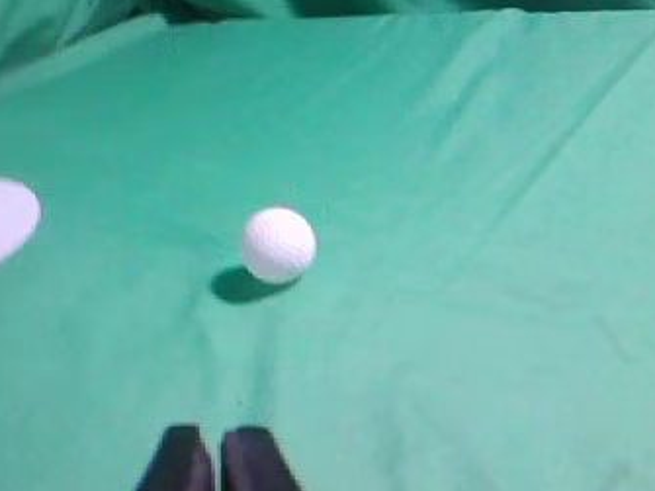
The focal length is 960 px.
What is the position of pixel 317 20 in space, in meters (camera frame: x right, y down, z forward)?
(-0.009, -0.214, 0.910)

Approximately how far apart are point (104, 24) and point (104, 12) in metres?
0.013

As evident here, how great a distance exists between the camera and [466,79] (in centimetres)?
71.0

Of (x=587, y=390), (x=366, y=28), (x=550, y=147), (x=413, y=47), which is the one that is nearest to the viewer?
(x=587, y=390)

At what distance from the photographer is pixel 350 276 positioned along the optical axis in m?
0.523

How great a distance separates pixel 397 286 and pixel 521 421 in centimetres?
11.8

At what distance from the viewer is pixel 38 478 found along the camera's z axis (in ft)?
1.407

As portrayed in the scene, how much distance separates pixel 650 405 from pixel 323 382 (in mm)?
137

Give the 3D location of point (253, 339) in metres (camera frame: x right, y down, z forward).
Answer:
(-0.038, 0.048, 0.491)

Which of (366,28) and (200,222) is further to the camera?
(366,28)

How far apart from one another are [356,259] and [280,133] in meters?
0.200

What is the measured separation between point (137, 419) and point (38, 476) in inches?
2.05

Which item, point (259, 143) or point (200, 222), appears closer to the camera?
point (200, 222)

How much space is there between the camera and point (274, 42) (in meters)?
0.890

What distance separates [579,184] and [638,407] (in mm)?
181

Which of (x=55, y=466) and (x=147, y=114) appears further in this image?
(x=147, y=114)

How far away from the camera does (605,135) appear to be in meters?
0.592

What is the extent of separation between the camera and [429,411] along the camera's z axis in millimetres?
422

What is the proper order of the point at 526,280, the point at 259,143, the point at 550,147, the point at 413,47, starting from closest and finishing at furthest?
the point at 526,280 < the point at 550,147 < the point at 259,143 < the point at 413,47

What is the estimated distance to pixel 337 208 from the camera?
23.28 inches

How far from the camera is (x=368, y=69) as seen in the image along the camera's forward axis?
0.772m

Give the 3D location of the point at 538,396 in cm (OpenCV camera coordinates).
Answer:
(8.7, 6.3, 41.8)

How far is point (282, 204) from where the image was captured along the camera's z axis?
61.1 centimetres
